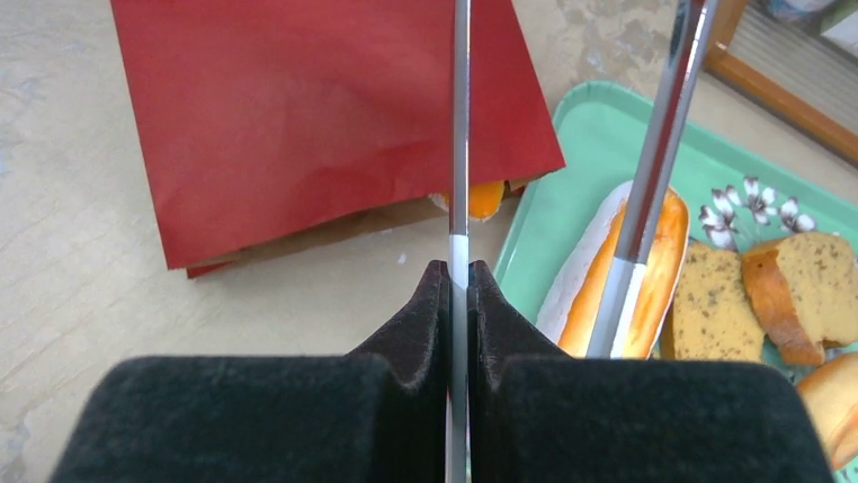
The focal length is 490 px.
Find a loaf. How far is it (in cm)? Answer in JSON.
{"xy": [804, 285], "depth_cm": 34.7}
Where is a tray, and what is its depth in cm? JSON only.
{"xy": [722, 176], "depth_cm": 40.6}
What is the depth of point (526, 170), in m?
0.295
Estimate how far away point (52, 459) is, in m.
0.267
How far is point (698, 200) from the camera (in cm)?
39.4
